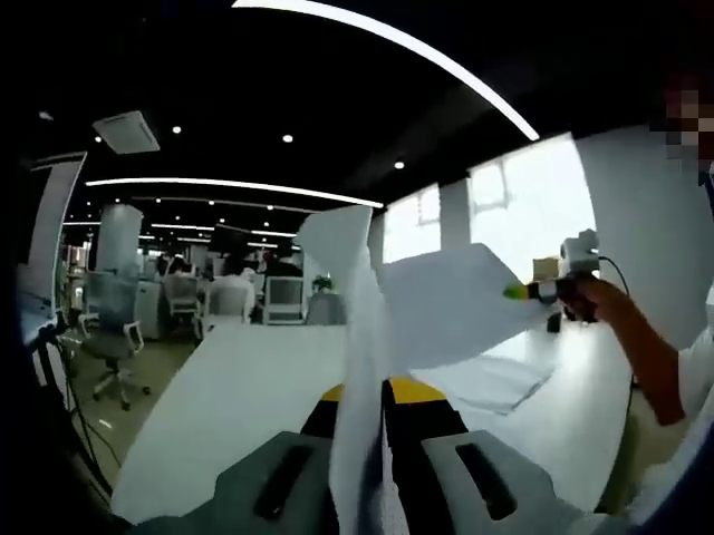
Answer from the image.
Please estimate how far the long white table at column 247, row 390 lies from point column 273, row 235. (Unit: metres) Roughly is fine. 6.2 metres
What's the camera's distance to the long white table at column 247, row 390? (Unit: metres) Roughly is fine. 0.4 metres
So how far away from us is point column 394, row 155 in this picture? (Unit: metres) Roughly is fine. 3.3 metres
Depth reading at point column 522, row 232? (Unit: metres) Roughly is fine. 2.4 metres
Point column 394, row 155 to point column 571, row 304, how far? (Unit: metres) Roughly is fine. 3.5 metres
